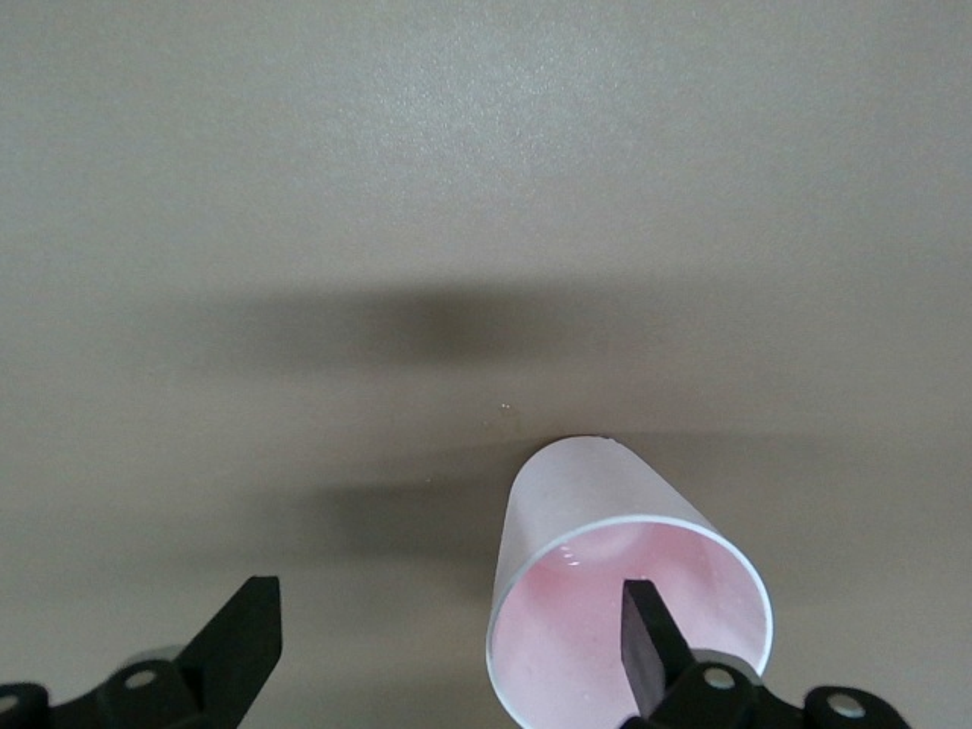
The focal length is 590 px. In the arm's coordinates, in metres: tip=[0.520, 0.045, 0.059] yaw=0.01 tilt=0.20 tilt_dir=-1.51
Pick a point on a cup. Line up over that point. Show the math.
Cup: pixel (593, 518)
Where the gripper would land: (462, 481)
Offset right in the picture ~ 0.037 m
Offset up in the picture ~ 0.028 m (measured parallel to the ground, though from here the point appears below the landing spot)
Picture right, in the arm's axes = (cos(yaw), sin(yaw)) = (cos(0.01), sin(0.01)) = (1.000, 0.010)
Picture up, in the arm's axes = (-sin(yaw), cos(yaw)) = (-0.010, 1.000)
Move = offset right * picture right + offset up * picture up = 0.037 * (1.000, 0.010) + 0.028 * (-0.010, 1.000) = (0.037, 0.028) m
New position = tip + move = (0.520, 0.045) + (0.037, 0.028) = (0.557, 0.073) m
Length of the move = sqrt(0.037**2 + 0.028**2) = 0.046 m
Lined up to begin with (within 0.02 m)? 0.046 >= 0.02, so no
